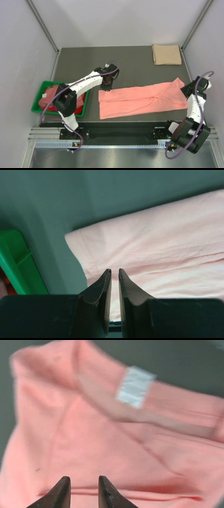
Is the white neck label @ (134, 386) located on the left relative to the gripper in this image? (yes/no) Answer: no
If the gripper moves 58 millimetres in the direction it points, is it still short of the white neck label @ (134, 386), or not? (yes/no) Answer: yes
